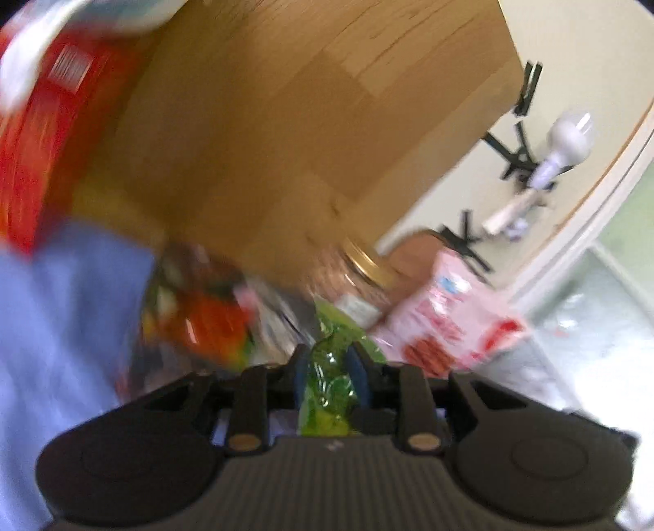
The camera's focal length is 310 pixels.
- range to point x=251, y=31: 23 cm
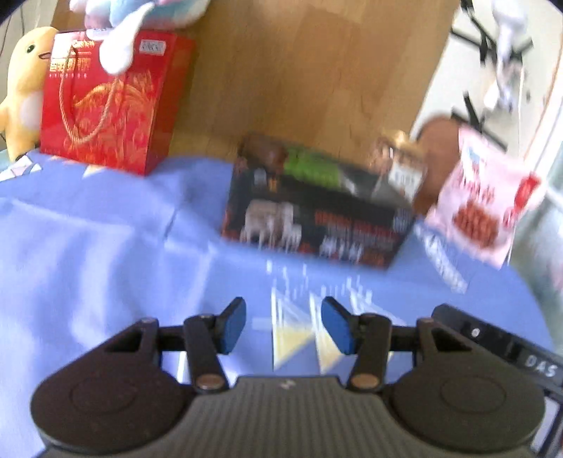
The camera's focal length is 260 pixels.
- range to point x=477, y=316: 28 cm
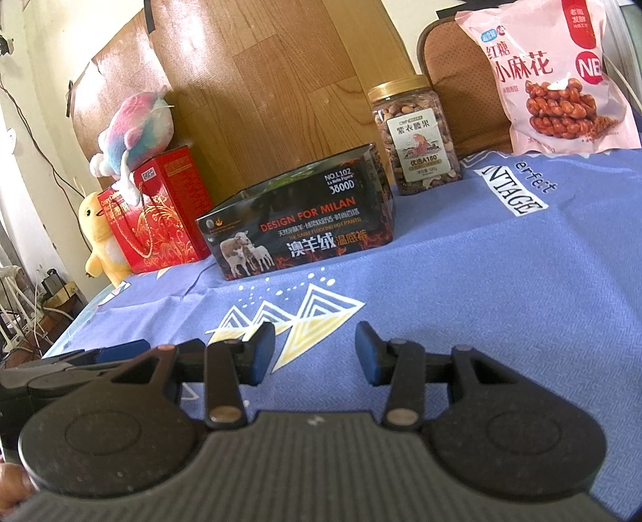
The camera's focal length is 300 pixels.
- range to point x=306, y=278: 27 cm
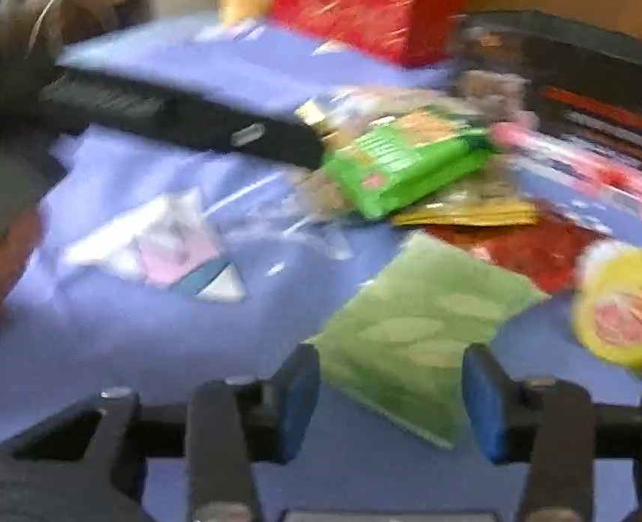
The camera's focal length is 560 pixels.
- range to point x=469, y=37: 35 cm
